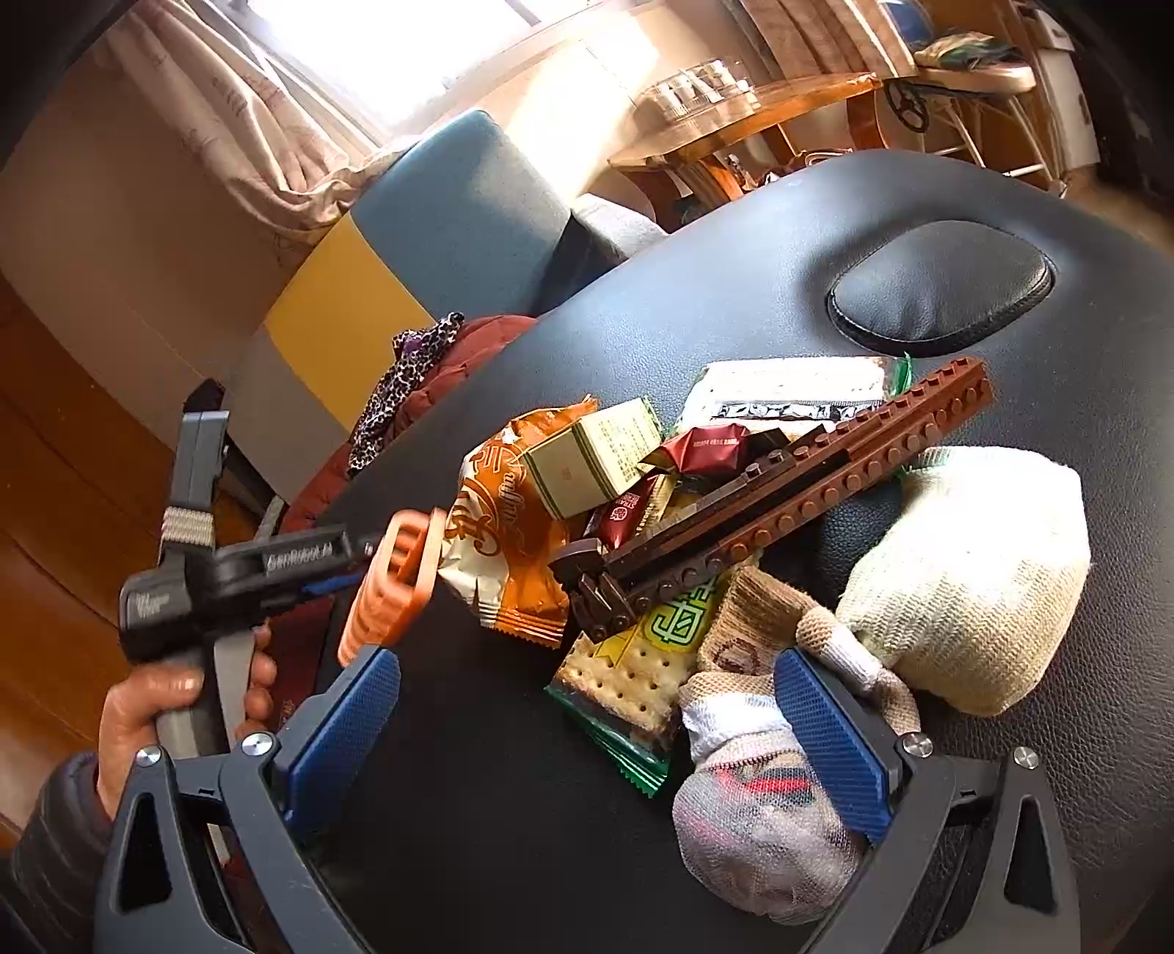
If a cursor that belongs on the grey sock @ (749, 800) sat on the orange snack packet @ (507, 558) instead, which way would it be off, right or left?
Left.
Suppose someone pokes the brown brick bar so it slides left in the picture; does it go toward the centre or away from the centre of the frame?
Toward the centre.
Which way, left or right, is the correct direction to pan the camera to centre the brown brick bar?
Right.
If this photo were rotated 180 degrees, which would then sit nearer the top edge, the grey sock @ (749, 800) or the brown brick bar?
The grey sock.
